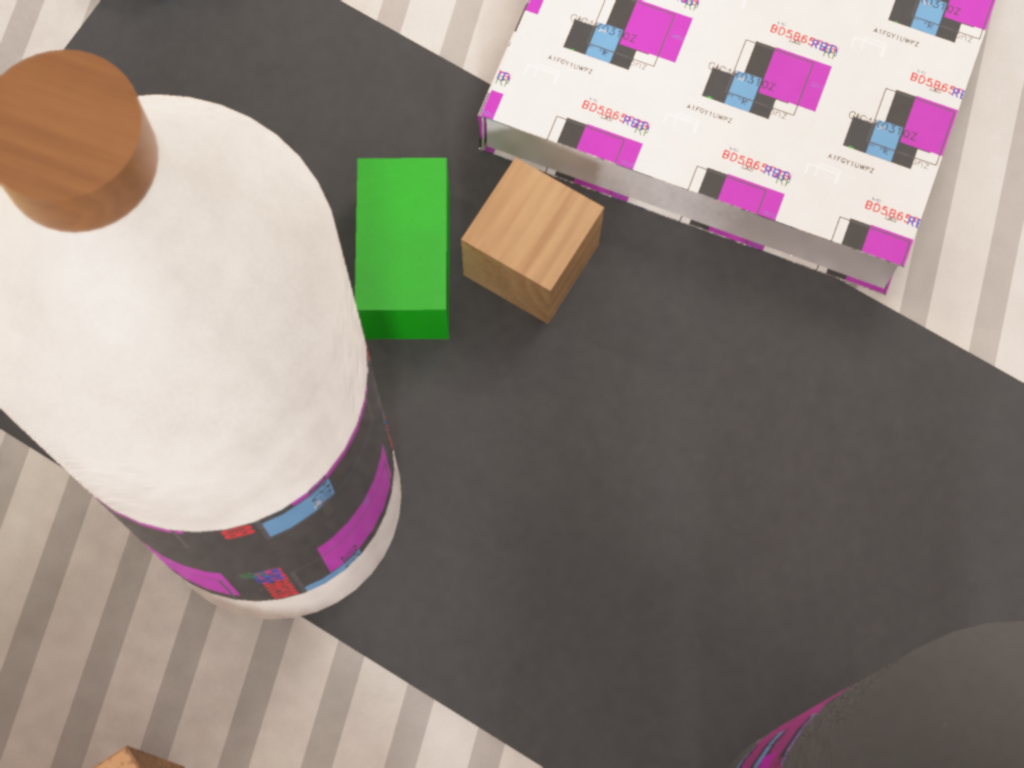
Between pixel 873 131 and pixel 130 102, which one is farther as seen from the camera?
pixel 873 131

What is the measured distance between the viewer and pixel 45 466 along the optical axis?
2.008ft

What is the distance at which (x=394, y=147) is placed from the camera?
64.7cm

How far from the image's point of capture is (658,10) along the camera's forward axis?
2.064ft

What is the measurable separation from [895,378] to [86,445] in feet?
1.123

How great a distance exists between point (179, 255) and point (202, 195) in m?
0.013

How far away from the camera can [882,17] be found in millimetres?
629

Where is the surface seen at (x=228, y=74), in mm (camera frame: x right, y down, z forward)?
(-109, -119, 655)

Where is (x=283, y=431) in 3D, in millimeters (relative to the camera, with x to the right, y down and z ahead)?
(-53, 11, 395)

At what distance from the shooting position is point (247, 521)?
447mm

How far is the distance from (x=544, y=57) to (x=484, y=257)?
81 mm

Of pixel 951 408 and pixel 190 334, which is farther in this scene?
pixel 951 408

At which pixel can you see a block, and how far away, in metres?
(531,240), 0.598 metres

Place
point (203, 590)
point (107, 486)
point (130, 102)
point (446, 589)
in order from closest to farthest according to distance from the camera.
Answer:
point (130, 102)
point (107, 486)
point (203, 590)
point (446, 589)

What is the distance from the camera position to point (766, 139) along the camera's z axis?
615 mm

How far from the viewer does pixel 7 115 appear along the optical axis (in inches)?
12.24

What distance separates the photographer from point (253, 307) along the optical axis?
1.182 feet

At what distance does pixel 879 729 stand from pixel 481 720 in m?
0.258
